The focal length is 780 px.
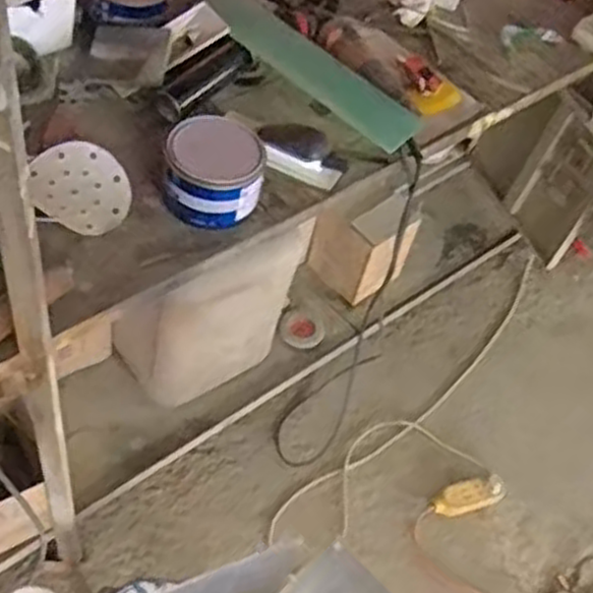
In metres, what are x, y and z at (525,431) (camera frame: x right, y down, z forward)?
(0.503, 0.298, 1.742)

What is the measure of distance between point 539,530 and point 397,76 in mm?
969

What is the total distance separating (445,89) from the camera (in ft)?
4.28

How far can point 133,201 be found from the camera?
3.429 ft

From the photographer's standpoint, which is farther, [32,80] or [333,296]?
[333,296]

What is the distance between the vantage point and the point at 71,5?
1.15 metres

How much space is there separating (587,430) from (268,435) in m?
0.72

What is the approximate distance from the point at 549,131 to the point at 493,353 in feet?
1.67

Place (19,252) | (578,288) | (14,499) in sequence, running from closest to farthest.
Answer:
(19,252) → (14,499) → (578,288)

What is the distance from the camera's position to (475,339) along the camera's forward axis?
1.85 m

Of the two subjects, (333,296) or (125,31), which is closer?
(125,31)

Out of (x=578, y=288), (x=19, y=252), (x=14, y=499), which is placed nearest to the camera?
(x=19, y=252)

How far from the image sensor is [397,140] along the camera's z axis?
1195 millimetres

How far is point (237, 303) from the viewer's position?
4.173 feet

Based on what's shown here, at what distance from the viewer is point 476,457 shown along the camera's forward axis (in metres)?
1.70

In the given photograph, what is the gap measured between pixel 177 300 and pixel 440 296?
0.88 metres

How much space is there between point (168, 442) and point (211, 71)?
66.2 cm

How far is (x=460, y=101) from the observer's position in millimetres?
1300

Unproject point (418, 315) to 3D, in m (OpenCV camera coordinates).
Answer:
(0.289, 0.046, 1.873)

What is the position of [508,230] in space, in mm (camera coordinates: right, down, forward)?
(515, -161, 1934)

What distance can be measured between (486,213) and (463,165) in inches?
5.28

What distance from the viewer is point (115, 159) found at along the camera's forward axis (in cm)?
104.9

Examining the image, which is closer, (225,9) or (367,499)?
(225,9)
